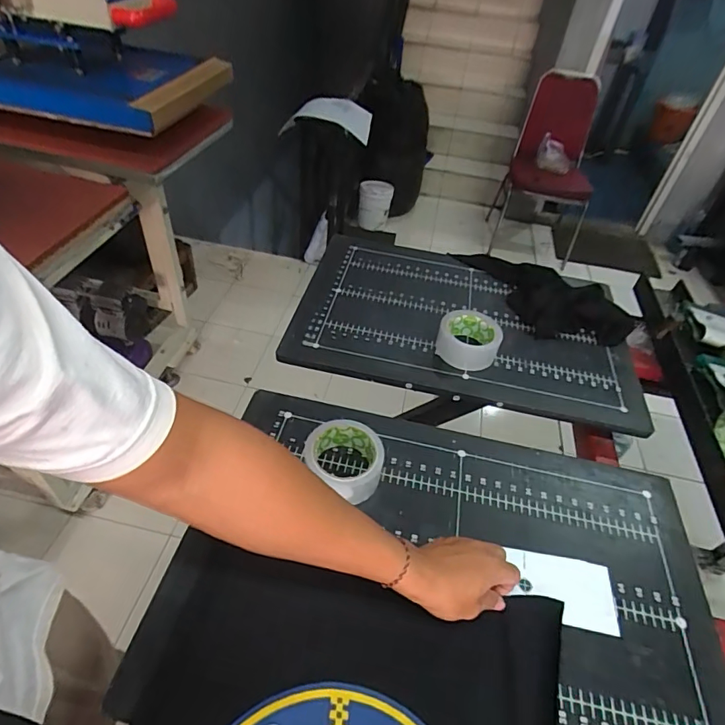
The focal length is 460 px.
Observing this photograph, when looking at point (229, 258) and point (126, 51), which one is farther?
point (229, 258)

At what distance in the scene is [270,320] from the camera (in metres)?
1.99

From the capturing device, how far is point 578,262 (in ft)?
7.25

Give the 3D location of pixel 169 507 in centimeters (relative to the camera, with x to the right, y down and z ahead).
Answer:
(-14.0, 10.4, 33.3)

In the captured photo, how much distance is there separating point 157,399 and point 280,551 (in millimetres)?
162

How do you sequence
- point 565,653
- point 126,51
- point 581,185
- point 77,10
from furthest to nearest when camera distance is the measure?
point 581,185, point 126,51, point 77,10, point 565,653

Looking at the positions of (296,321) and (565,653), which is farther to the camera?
(296,321)

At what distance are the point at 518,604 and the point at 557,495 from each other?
0.16 metres

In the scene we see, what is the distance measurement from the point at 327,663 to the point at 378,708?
66mm

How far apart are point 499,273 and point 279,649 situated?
2.382 ft

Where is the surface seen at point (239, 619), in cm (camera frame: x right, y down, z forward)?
(-12.7, 26.6, 47.7)

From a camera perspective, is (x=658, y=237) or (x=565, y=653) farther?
(x=658, y=237)

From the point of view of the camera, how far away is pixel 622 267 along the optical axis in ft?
7.06

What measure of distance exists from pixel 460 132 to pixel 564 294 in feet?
6.32

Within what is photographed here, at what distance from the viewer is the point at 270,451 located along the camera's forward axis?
363mm

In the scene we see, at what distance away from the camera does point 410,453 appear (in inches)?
24.69

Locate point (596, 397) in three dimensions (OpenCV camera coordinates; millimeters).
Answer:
(362, 55, 714)

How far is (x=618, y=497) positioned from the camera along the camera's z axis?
59.7 centimetres

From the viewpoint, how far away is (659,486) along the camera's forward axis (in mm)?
610

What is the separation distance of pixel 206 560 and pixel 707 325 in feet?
2.70

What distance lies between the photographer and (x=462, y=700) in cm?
44.9

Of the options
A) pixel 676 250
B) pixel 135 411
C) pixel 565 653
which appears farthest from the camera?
pixel 676 250

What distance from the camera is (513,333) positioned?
2.649ft
